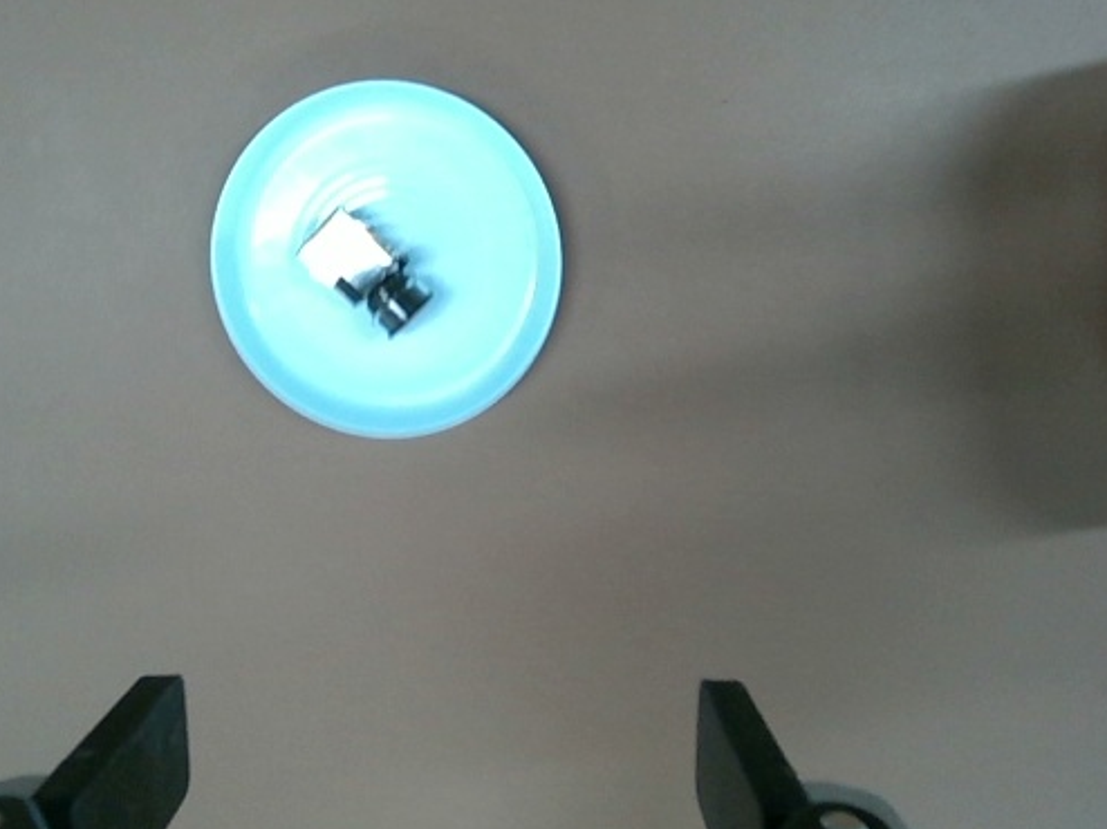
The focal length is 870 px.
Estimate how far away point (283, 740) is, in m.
0.54
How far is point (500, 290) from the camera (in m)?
0.47
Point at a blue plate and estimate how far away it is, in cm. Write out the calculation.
Location: (395, 153)
Endpoints: (386, 81), (386, 435)
Size in pixels = 435 - 81 = 354 px
True size ≈ 18.7 cm
Depth = focal length · true size / size in pixels = 870 · 18.7 / 354 = 46.0 cm
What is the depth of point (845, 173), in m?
0.46
